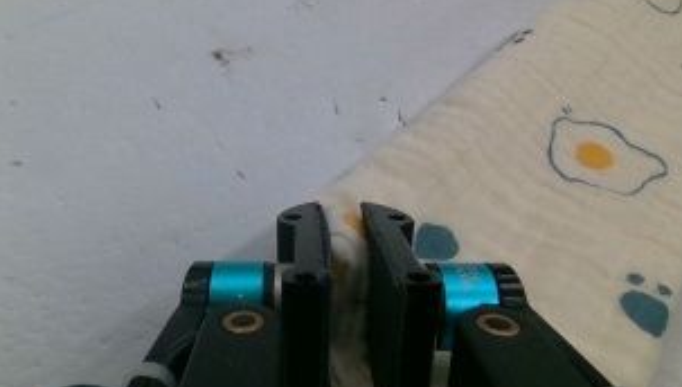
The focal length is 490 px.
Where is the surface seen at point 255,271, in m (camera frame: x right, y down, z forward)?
(-0.015, 0.013, 0.081)

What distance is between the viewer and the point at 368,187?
117 millimetres

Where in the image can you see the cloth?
(539, 178)

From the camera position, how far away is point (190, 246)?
0.376ft

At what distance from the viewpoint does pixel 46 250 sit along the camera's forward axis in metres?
0.104

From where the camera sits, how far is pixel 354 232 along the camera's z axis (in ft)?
0.332

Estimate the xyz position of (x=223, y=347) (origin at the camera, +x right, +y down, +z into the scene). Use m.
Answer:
(-0.016, 0.020, 0.062)

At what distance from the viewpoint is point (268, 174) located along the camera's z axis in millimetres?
132

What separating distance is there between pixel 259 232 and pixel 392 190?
0.113 feet

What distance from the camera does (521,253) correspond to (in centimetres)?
12.1

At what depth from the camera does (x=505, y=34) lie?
0.643 feet

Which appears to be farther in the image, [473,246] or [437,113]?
[437,113]

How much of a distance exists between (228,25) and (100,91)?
4.8cm

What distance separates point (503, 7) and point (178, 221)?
0.517ft

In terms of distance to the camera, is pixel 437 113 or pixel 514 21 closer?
pixel 437 113

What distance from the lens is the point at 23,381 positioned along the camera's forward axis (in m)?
0.089

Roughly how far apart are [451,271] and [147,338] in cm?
6.5

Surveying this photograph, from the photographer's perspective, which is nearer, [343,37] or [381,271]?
[381,271]
